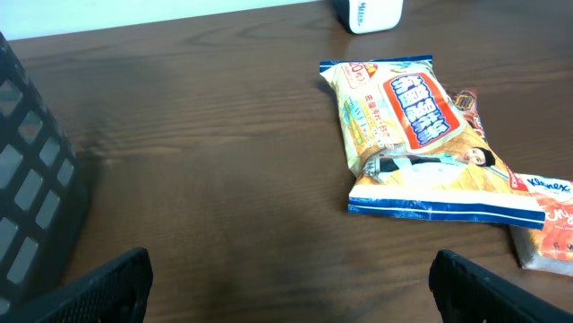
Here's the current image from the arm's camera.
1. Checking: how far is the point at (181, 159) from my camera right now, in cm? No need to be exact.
Close to 30 centimeters.
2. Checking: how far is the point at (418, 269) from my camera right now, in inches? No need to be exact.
Roughly 8 inches.
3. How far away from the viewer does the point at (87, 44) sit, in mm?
That's 470 millimeters.
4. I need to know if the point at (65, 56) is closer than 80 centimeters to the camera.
Yep.
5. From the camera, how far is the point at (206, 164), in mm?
The point at (206, 164) sits about 291 millimeters away.
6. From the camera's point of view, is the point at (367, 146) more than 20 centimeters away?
Yep.
